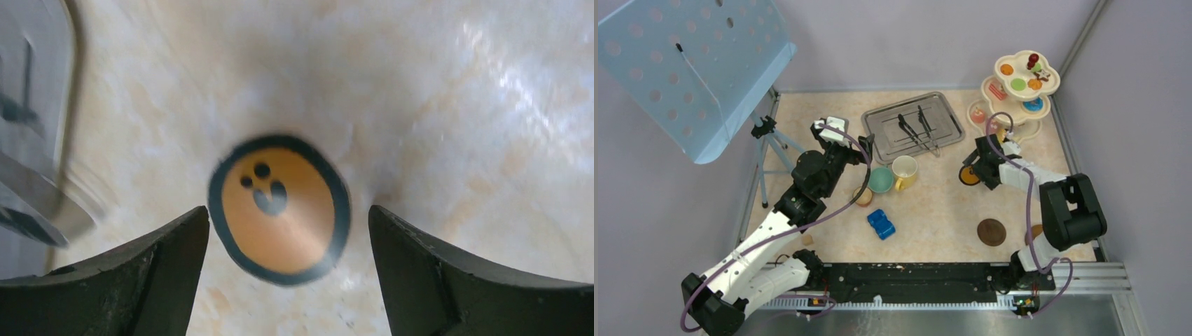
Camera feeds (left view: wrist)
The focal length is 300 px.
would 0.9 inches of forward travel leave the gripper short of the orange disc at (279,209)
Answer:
no
